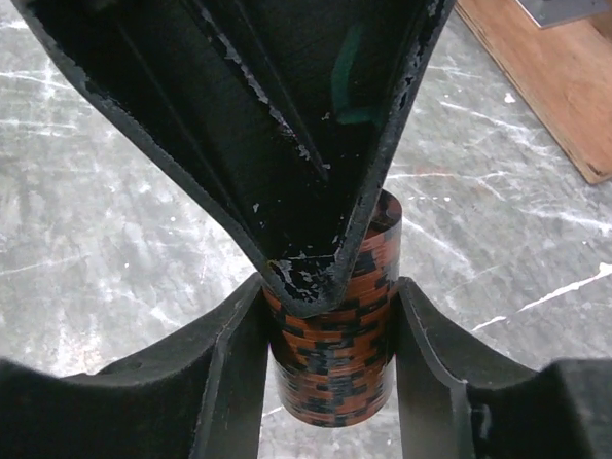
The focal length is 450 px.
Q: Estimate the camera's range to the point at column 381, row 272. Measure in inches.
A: 4.5 inches
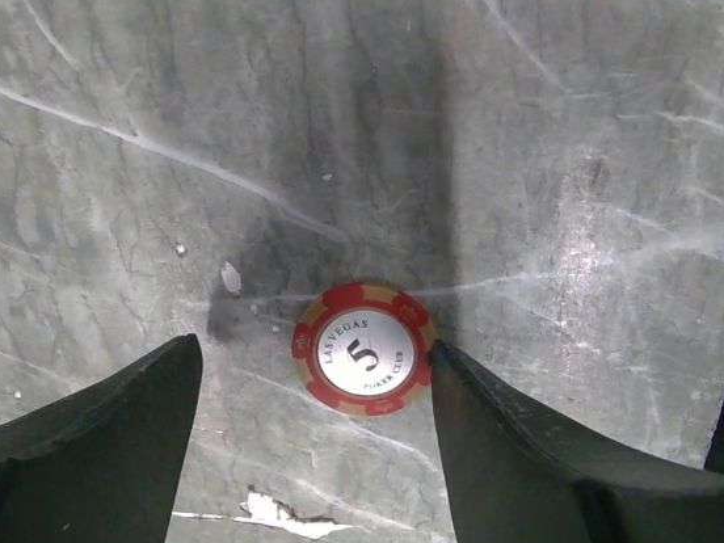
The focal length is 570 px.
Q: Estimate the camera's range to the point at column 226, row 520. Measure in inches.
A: 7.1 inches
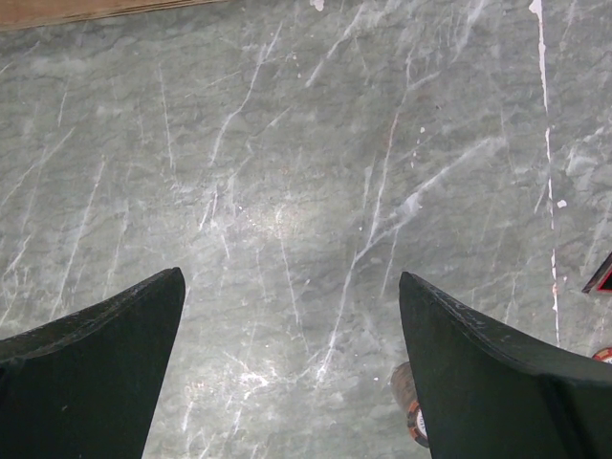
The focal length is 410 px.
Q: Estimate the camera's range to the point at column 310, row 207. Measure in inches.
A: 13.6 inches
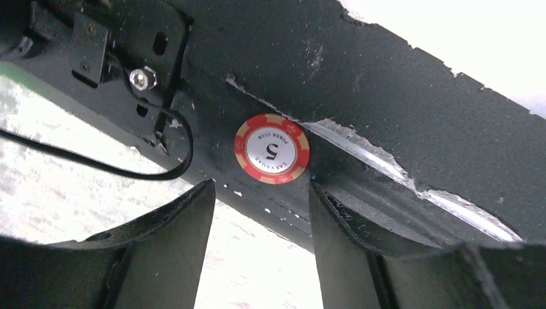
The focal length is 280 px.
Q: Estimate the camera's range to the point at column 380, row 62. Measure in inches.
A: 4.6 inches
